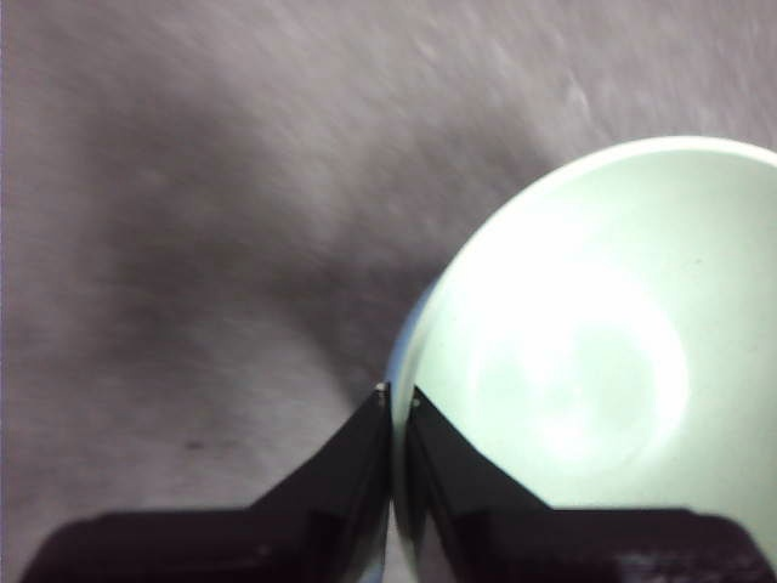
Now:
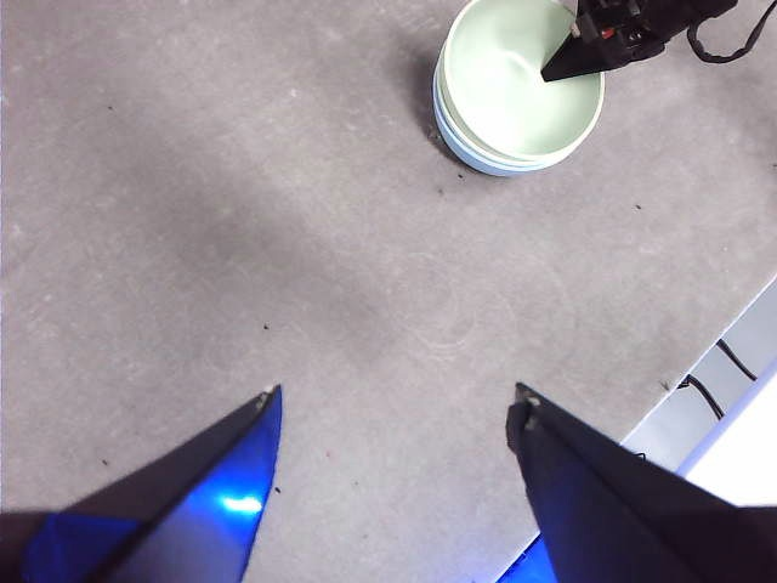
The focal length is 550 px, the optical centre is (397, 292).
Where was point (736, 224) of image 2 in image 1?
out of view
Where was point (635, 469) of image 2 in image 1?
on the gripper
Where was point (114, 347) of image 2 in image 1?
out of view
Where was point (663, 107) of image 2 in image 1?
out of view
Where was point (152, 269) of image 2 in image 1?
out of view
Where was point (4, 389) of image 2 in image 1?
out of view
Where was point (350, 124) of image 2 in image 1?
[424, 41]
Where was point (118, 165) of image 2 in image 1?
out of view
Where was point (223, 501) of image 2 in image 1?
moved
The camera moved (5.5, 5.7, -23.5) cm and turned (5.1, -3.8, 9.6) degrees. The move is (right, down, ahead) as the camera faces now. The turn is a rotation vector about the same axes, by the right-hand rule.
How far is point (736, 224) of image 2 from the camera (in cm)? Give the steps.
Same point in image 1: out of view, so can't triangulate
Depth by eye ~ 51.6 cm
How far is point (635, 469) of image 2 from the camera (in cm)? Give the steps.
Same point in image 1: it moves with the camera, so can't triangulate
Depth by eye ~ 7.9 cm
